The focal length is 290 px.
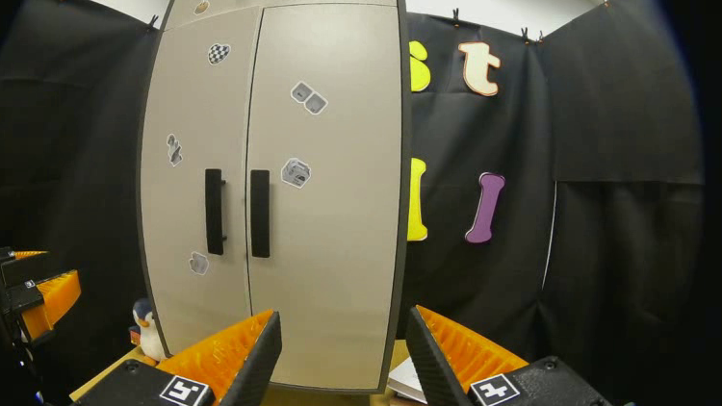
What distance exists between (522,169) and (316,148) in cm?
96.1

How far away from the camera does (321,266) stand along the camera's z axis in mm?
445

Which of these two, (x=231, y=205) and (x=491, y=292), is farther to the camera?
(x=491, y=292)

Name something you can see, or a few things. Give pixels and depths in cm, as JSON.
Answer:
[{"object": "penguin toy", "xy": [146, 329], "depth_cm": 51.4}]

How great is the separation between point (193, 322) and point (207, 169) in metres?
0.339

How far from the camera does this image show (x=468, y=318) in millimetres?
1084

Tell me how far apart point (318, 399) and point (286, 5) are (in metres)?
0.971

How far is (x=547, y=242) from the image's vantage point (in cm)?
105.3

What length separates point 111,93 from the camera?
28.25 inches

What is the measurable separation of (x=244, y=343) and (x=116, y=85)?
1.281 meters

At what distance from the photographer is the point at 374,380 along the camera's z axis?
0.467m

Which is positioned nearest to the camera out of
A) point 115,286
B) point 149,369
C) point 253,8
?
point 149,369

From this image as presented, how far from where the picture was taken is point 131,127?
2.764 feet

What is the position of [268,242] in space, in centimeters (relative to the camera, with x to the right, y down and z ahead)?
(-14.3, 7.0, 43.3)

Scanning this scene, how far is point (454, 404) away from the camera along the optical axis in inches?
2.66

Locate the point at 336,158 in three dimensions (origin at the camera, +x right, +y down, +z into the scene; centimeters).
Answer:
(-3.6, -7.6, 43.0)

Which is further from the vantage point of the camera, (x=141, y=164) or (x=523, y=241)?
(x=523, y=241)

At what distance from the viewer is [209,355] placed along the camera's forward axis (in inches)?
3.48
